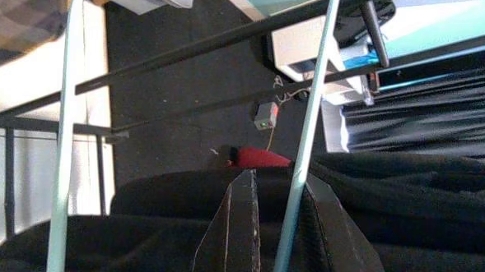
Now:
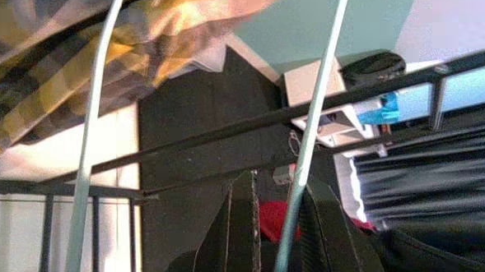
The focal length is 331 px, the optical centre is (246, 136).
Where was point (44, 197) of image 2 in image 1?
[3, 131]
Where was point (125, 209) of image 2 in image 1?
[94, 147]
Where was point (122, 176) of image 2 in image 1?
[92, 114]
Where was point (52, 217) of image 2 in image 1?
[16, 151]
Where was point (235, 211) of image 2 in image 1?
on the gripper
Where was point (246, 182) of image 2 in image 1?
on the gripper
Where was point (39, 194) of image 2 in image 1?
out of view
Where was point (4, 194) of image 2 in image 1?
out of view
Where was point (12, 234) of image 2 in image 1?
out of view
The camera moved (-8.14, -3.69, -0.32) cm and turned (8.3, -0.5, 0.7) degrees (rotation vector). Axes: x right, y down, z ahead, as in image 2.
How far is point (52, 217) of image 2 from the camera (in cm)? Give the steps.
In image 1: (16, 151)
Lens distortion: small
Corrected for the turn = (16, 151) rotated by (-8.3, 0.5, -0.7) degrees = (17, 202)
Shift in x = 17 − 52 = -35 px
Pixels from centre = 17 − 246 = -229 px
Depth = (focal length × move right − pixels from centre × move ahead) / shift = (331 × (-8.14) − (-229) × (-0.32)) / (-35) = (-2694.34 − 73.28) / (-35) = -2767.62 / (-35) = 79.1 cm
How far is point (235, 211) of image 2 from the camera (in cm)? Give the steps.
In image 1: it moves with the camera, so can't triangulate
Estimated depth ≈ 8.2 cm
